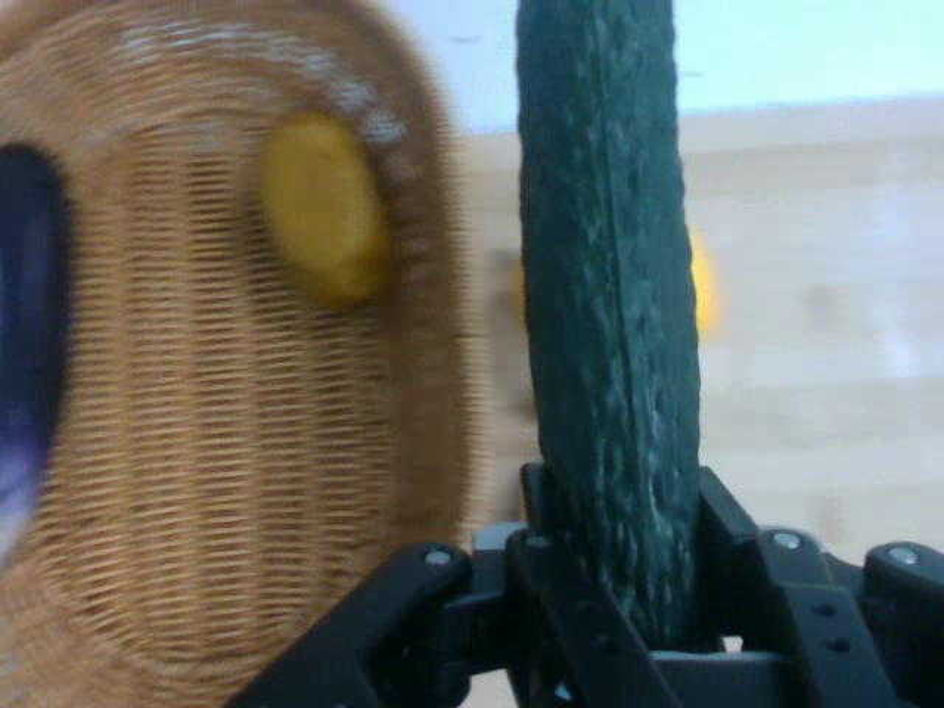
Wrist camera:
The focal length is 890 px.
width (the potato): 5 cm
length of the potato: 9 cm
the cucumber vs the potato closest: the cucumber
lens-to-basket distance: 42 cm
